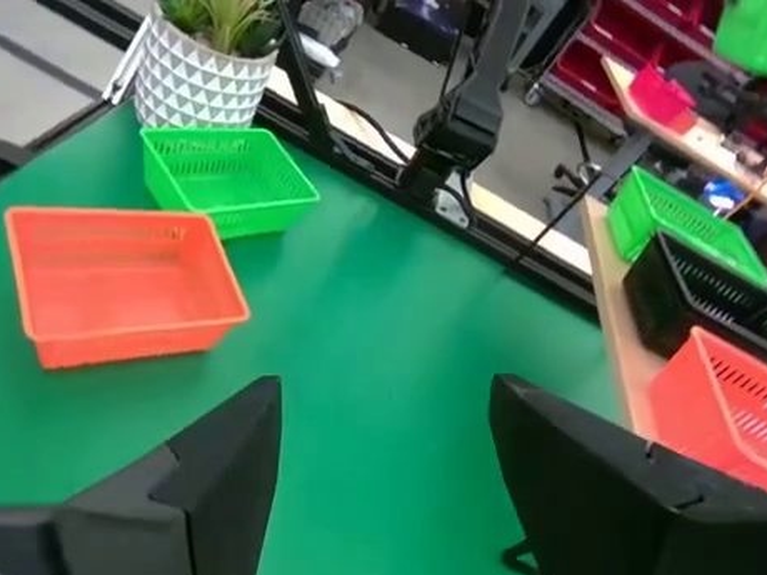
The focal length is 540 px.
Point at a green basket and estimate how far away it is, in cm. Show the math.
Location: (224, 174)
Edge pixels: (145, 184), (310, 184)
Span in the image = 310 - 145 = 165 px
True span ≈ 16.1 cm
Distance = focal length * true span / span in the image = 540 * 16.1 / 165 = 52.7 cm
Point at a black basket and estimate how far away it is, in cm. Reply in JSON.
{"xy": [684, 290], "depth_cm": 42.0}
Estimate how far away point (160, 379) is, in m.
0.401
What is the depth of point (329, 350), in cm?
49.4
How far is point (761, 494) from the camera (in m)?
0.061
